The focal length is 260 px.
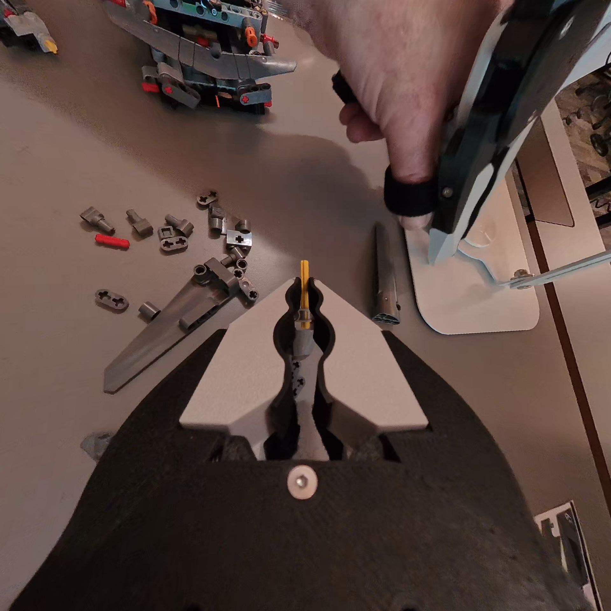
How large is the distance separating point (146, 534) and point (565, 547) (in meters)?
0.349

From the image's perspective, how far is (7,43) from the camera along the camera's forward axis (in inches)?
5.61

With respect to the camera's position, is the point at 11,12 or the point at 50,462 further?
the point at 11,12

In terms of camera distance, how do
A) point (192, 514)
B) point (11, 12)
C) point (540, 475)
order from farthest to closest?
point (540, 475) > point (11, 12) > point (192, 514)

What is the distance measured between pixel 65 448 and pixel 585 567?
0.402 meters

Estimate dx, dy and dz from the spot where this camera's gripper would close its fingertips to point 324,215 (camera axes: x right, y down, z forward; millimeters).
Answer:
(15, -57, 53)

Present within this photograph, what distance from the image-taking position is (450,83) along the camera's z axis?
0.126m

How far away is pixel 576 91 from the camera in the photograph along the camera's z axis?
8.576ft

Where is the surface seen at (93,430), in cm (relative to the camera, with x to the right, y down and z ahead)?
(-10.4, 6.2, 12.6)

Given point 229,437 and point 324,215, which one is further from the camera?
point 324,215

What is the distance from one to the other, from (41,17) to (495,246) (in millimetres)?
393

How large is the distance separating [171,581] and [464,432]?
0.064 meters

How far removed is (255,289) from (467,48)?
15.8 cm

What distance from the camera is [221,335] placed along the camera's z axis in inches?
3.60

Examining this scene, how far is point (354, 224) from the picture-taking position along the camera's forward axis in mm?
215

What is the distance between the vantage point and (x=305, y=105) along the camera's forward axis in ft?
0.732

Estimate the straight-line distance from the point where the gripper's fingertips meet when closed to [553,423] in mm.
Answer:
290

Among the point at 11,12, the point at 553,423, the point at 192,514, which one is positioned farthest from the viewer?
the point at 553,423

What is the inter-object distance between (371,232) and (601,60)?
7.648 ft

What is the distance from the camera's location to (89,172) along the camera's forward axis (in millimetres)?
151

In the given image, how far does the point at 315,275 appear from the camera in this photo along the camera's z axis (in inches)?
7.51

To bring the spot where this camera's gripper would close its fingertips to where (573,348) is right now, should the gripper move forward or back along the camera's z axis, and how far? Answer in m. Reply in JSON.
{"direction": "forward", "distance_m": 0.137}

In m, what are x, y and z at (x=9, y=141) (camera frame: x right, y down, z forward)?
(-0.161, -0.089, 0.139)

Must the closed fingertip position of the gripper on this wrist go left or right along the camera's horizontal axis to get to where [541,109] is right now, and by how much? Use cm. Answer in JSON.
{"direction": "right", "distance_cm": 12.1}

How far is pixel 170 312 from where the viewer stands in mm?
148

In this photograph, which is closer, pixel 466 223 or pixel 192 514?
pixel 192 514

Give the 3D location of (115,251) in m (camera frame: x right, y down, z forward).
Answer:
(-0.109, -0.031, 0.147)
